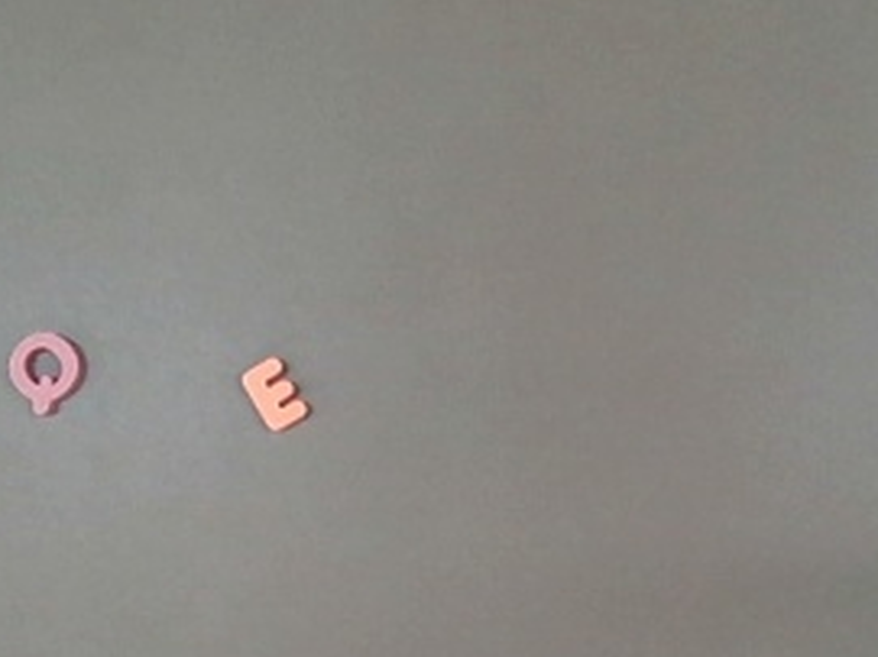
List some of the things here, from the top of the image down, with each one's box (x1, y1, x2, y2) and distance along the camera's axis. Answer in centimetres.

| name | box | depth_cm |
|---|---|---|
| pink letter | [10, 333, 84, 418] | 60.2 |
| orange letter | [240, 356, 311, 434] | 60.1 |

